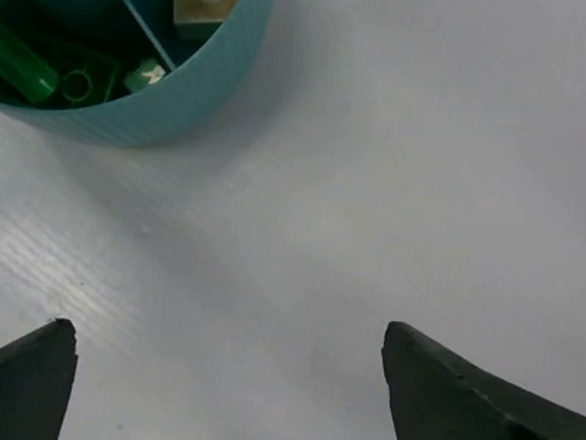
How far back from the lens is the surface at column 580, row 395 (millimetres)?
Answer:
Roughly 284 mm.
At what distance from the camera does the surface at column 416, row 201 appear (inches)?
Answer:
Roughly 11 in.
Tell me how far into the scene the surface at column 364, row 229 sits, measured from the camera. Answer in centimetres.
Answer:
Roughly 29 cm.
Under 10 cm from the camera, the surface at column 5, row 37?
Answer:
No.
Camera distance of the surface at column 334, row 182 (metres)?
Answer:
Roughly 0.29 m.
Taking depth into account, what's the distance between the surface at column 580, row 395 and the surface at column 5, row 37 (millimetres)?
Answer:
Roughly 305 mm.
